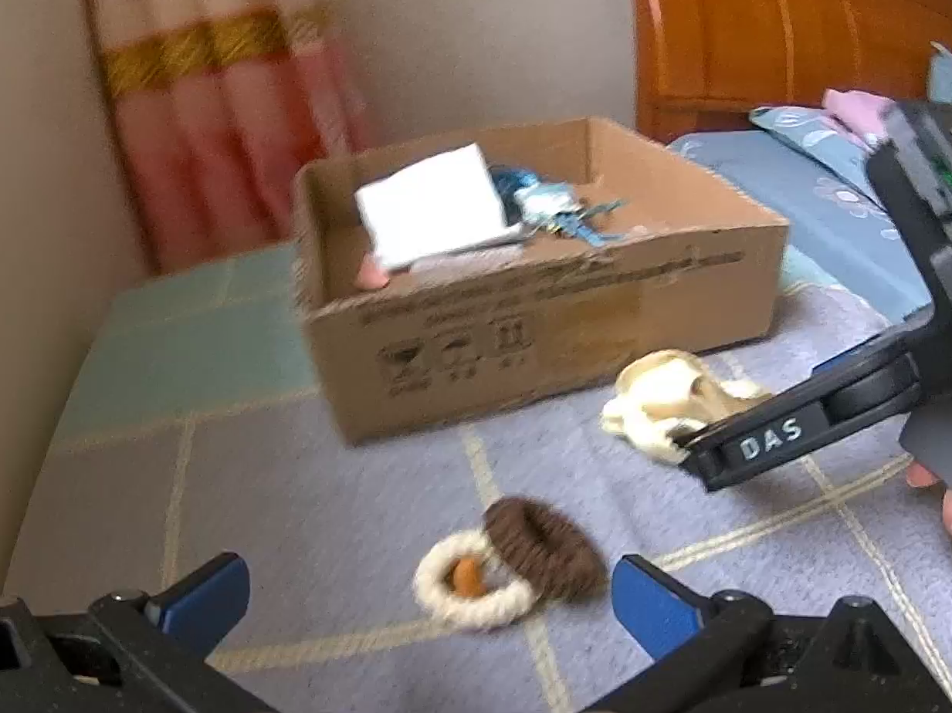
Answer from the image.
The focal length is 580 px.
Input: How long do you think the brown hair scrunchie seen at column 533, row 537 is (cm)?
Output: 4.9
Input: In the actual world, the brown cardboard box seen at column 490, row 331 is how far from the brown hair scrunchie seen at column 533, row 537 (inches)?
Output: 3.8
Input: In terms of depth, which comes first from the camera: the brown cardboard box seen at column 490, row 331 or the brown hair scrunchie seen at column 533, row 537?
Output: brown hair scrunchie
